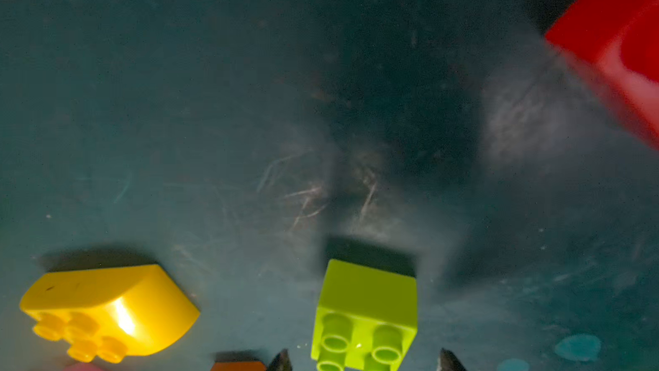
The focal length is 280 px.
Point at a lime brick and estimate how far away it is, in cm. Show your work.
Location: (365, 311)
Opposite edges: (316, 314), (414, 337)
Apparent span = √((414 - 316)² + (337 - 314)²) = 101 px
Actual span ≈ 3.0 cm
Depth = focal length · actual span / apparent span = 280 · 3.0 / 101 = 8.3 cm
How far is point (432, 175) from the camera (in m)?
0.075
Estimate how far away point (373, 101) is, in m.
0.066
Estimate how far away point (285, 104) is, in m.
0.068
